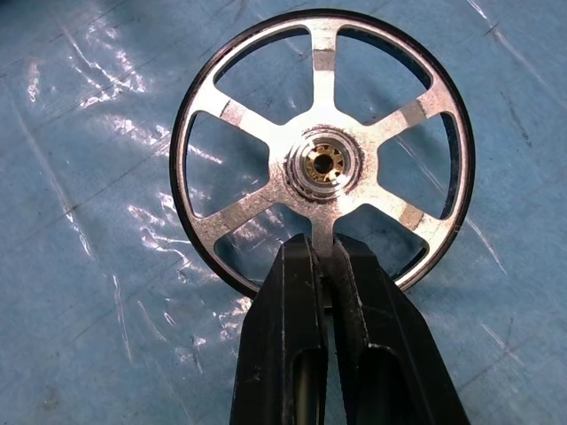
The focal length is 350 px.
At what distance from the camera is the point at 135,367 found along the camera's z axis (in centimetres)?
11.1

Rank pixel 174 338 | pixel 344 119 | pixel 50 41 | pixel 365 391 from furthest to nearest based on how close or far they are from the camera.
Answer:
1. pixel 50 41
2. pixel 174 338
3. pixel 344 119
4. pixel 365 391

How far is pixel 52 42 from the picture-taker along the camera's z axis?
0.472 ft

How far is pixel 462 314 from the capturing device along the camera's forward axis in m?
0.11

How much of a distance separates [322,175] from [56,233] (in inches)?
3.80

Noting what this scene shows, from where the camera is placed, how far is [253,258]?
0.384ft

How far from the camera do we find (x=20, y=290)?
11.9 cm

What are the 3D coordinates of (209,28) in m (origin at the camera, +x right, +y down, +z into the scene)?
(-0.029, -0.077, 0.143)

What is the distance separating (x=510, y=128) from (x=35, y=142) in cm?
17.6

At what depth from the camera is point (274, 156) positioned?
0.304ft

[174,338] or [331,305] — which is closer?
[331,305]

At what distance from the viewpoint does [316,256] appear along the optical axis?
0.09m

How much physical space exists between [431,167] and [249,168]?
0.211ft

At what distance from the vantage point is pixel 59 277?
0.391 ft

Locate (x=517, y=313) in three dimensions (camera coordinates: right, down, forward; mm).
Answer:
(75, 31, 111)

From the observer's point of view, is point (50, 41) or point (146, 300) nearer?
point (146, 300)

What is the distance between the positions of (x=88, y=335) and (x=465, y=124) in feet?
0.43

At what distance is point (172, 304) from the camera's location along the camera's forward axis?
0.379ft

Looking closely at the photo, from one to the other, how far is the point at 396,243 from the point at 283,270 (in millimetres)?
53

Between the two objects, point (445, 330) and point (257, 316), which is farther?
point (445, 330)

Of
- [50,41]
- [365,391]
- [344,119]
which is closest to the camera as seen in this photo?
[365,391]

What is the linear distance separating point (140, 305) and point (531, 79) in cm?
16.2

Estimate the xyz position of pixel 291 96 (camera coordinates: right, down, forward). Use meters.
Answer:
(0.004, -0.046, 0.132)
